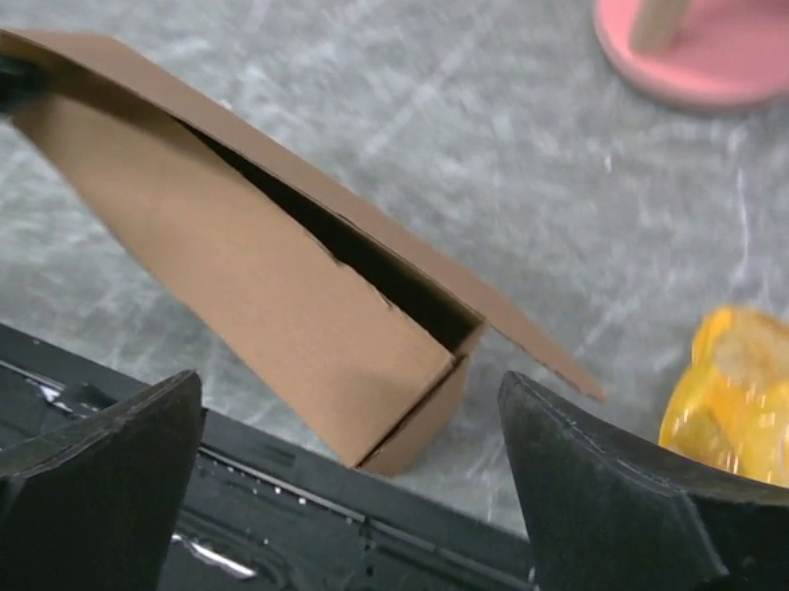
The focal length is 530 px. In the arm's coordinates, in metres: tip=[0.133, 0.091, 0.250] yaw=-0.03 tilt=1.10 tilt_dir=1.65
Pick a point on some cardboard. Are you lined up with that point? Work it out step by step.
Cardboard: at (360, 323)
Going straight down, the gripper lands at: (384, 397)
Error right in the picture: about -0.010 m
Error up in the picture: about 0.029 m
Picture right, in the arm's axes = (cos(yaw), sin(yaw)) = (cos(-0.03), sin(-0.03)) = (1.000, -0.030)
Picture up, in the arm's axes = (-sin(yaw), cos(yaw)) = (0.030, 1.000)
Move = error right * picture right + error up * picture up = -0.010 * (1.000, -0.030) + 0.029 * (0.030, 1.000) = (-0.009, 0.029) m
Goal = tip + move = (0.133, 0.091) + (-0.009, 0.029) = (0.124, 0.120) m
Length of the move = sqrt((-0.009)^2 + 0.029^2) = 0.030 m
Lined up (within 0.02 m)? 0.030 >= 0.02, so no
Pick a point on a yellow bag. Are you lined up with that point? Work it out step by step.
Yellow bag: at (727, 410)
Going straight down, the gripper lands at: (384, 397)
Error right in the picture: about 0.182 m
Error up in the picture: about 0.000 m
Picture right, in the arm's axes = (cos(yaw), sin(yaw)) = (cos(-0.03), sin(-0.03)) = (1.000, -0.030)
Picture up, in the arm's axes = (-sin(yaw), cos(yaw)) = (0.030, 1.000)
Move = error right * picture right + error up * picture up = 0.182 * (1.000, -0.030) + 0.000 * (0.030, 1.000) = (0.182, -0.005) m
Goal = tip + move = (0.133, 0.091) + (0.182, -0.005) = (0.315, 0.086) m
Length of the move = sqrt(0.182^2 + (-0.005)^2) = 0.182 m
Lined up (within 0.02 m)? 0.182 >= 0.02, so no
